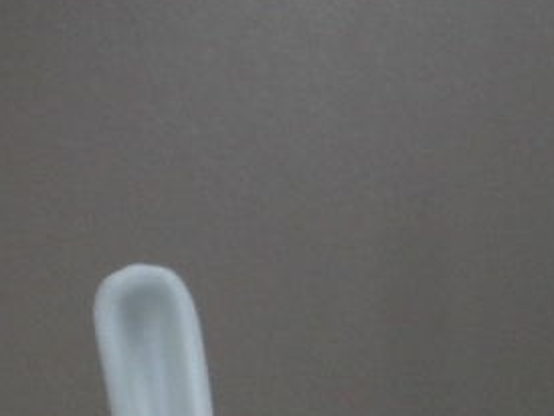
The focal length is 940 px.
Report the depth value at the spot at (51, 271).
[A] 0.088 meters
[B] 0.150 meters
[C] 0.436 meters
[D] 0.255 meters
Answer: [D] 0.255 meters
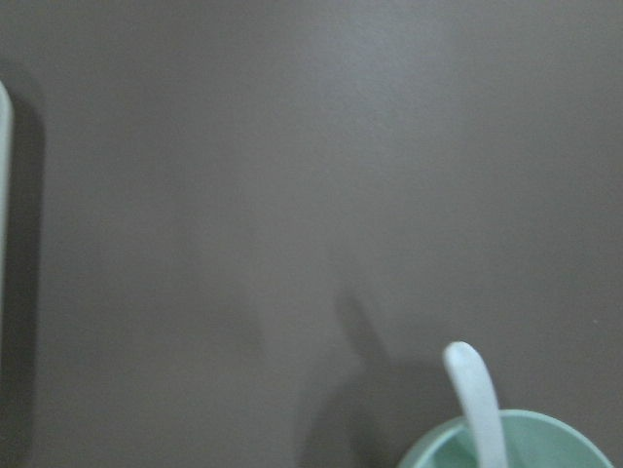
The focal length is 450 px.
Report the depth value at the spot at (106, 346).
[A] 0.117 meters
[B] 0.057 meters
[C] 0.241 meters
Answer: [C] 0.241 meters
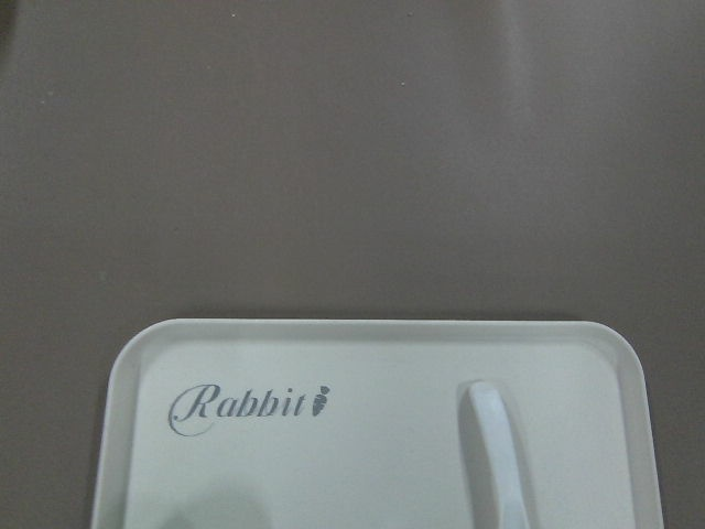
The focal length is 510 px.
Report the depth value at the spot at (529, 356).
[A] 0.173 meters
[B] 0.313 meters
Answer: [B] 0.313 meters
